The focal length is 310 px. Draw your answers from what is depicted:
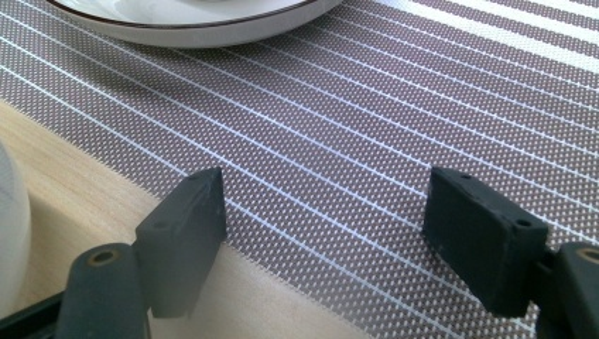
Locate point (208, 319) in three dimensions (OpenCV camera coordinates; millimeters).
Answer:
(-27, 46, 92)

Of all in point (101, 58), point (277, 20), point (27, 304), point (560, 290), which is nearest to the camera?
point (560, 290)

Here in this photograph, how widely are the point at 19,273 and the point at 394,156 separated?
0.389ft

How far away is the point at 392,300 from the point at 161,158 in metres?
0.098

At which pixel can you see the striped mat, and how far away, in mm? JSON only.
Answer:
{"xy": [353, 127], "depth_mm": 128}

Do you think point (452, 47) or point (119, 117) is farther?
point (452, 47)

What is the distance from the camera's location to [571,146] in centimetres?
12.3

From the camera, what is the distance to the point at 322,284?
3.82 inches

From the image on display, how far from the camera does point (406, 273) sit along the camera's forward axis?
0.099 meters

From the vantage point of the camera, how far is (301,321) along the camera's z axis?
0.092 meters

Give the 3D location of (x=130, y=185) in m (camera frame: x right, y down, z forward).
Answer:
(-0.063, 0.007, 0.115)

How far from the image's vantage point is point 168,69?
146mm

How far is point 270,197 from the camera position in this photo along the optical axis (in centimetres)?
11.2

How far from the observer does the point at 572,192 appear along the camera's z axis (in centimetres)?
11.3

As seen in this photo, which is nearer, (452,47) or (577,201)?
(577,201)

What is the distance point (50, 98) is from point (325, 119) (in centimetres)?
12.4

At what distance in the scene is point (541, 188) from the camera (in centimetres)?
11.3

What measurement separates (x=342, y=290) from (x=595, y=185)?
10.4cm
